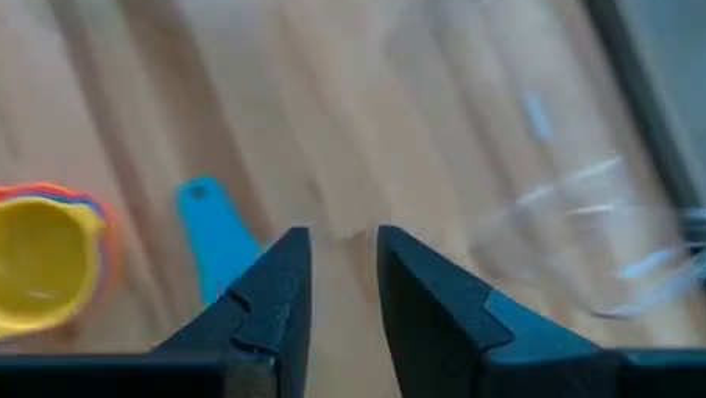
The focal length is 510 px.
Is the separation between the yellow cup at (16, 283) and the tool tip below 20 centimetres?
no
